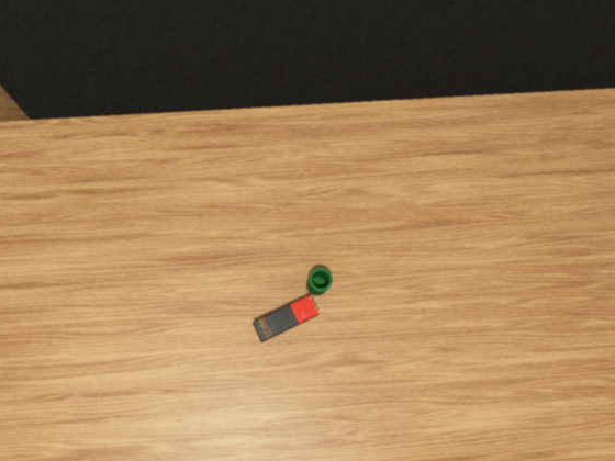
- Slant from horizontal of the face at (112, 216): 0°
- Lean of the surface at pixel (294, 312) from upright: 90°
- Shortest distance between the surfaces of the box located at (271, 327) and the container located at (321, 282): 0.7 cm
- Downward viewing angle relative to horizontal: 74°
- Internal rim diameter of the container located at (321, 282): 2.4 cm
